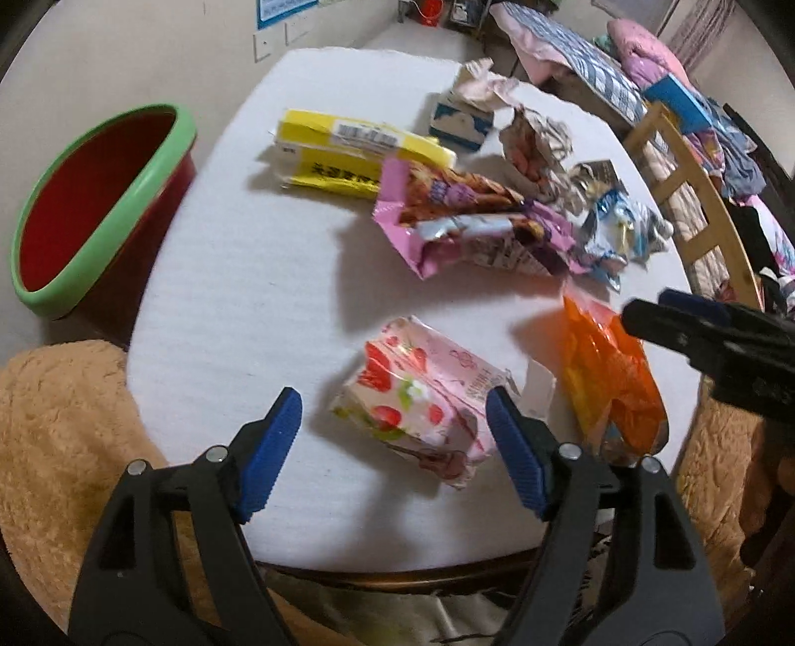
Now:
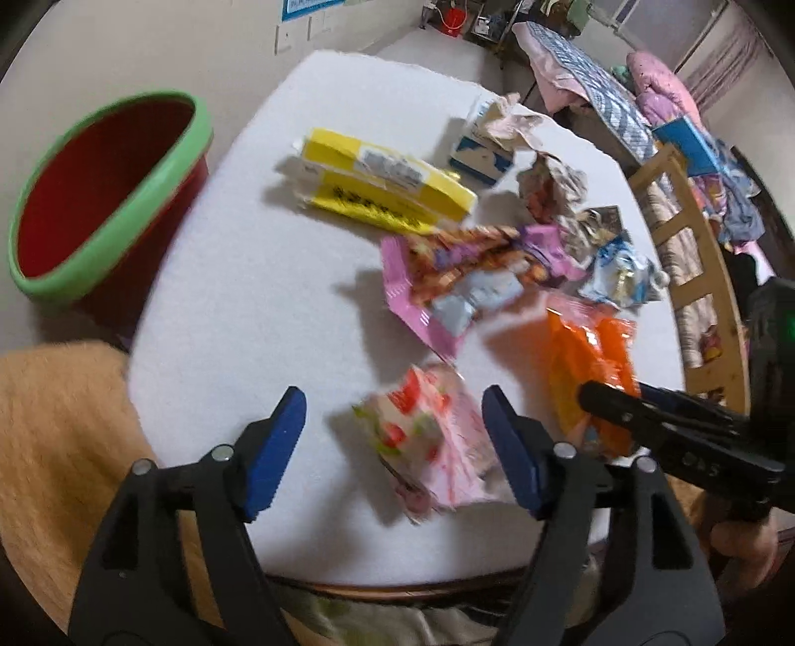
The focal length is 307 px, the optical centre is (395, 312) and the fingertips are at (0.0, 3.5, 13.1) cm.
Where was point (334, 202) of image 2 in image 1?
[314, 178]
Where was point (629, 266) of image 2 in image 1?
[629, 218]
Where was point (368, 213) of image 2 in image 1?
[349, 184]
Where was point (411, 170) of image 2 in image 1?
[385, 136]
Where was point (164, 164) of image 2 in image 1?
[150, 167]
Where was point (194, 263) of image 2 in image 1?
[185, 253]
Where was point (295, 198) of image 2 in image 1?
[277, 180]
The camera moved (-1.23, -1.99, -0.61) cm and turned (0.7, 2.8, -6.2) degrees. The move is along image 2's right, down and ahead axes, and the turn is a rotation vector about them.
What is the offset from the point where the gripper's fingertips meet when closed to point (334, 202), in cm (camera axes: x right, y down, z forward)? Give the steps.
Same point in image 1: (314, 178)
Lens distortion: too large to triangulate
Depth by eye ≈ 19.2 cm
Right of the camera ≈ -4.1 cm
Down from the camera ≈ -7.3 cm
Offset = (right, down, depth) - fingertips = (-4.1, -7.3, 19.2) - (0.0, 3.5, 13.1) = (-4.1, -10.8, 6.1) cm
Would the fingertips close on that exact spot? no
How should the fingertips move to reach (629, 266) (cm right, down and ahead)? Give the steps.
Same point in image 1: (629, 218)
Lens distortion: too large to triangulate
Depth by eye ≈ 21.0 cm
Right of the camera ≈ 20.7 cm
Down from the camera ≈ -4.0 cm
Offset = (right, down, depth) - fingertips = (20.7, -4.0, 21.0) - (0.0, 3.5, 13.1) = (20.7, -7.5, 7.9) cm
Would the fingertips close on that exact spot? no
